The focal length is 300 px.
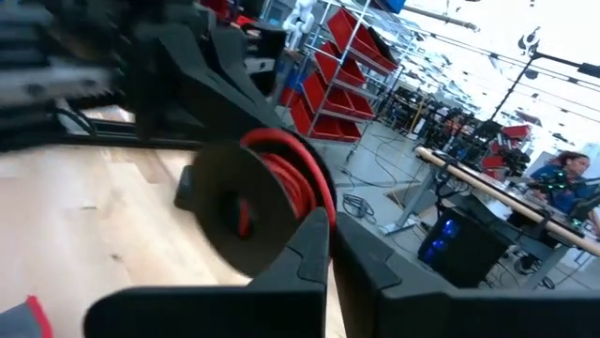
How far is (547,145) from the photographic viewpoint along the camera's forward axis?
341.9 cm

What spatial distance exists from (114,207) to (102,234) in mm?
57

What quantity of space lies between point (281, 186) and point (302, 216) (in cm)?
1.5

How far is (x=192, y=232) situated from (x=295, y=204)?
35.6 cm

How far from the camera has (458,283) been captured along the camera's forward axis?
222.2 centimetres

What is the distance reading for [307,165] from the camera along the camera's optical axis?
0.137 metres

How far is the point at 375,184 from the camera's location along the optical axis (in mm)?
3631

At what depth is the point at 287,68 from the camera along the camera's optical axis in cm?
341.5

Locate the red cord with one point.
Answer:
[324, 191]

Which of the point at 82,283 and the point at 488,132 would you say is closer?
the point at 82,283

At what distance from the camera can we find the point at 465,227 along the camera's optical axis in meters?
2.196

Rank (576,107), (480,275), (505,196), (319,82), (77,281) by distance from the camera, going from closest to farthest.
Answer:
1. (77,281)
2. (505,196)
3. (480,275)
4. (319,82)
5. (576,107)

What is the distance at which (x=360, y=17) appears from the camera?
287.9 centimetres

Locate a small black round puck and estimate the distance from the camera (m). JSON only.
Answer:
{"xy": [248, 211], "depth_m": 0.131}

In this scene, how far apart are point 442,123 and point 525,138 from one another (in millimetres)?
1152

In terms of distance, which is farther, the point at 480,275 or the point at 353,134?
the point at 353,134

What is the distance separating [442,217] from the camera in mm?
2388

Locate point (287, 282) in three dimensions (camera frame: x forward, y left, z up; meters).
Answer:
(0.059, 0.003, -0.022)

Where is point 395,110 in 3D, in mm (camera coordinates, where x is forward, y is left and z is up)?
(4840, -1498, 959)
